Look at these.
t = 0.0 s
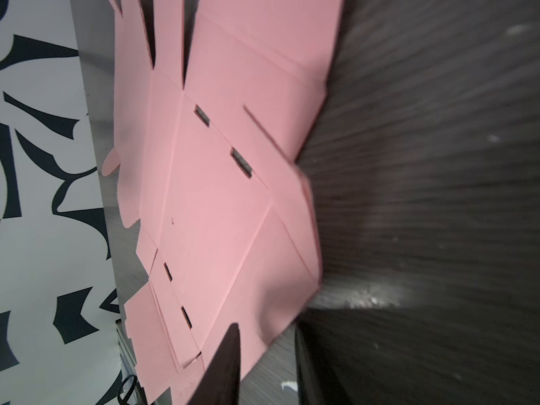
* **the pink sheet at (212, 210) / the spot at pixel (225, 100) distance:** 5.3 cm
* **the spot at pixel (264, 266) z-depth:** 10.5 cm
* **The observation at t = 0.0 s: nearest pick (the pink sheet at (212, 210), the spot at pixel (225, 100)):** the spot at pixel (225, 100)
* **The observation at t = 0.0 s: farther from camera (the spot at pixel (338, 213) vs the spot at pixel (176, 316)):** the spot at pixel (176, 316)
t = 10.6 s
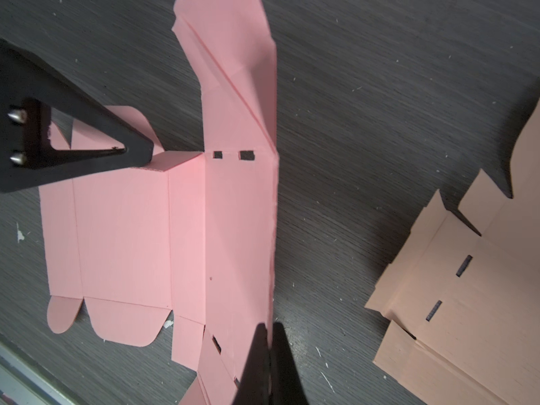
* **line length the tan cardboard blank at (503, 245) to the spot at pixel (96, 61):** 42.4 cm
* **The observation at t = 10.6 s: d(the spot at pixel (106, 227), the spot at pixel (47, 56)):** 19.9 cm
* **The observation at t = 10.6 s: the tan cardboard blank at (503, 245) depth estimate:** 19.4 cm
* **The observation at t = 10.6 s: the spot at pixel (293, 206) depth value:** 21.5 cm
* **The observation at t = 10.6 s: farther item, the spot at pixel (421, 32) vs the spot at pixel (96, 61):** the spot at pixel (96, 61)
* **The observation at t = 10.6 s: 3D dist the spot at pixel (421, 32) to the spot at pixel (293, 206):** 18.7 cm
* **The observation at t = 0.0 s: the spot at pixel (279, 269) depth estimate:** 9.9 cm
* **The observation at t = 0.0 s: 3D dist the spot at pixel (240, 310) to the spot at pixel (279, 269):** 4.3 cm
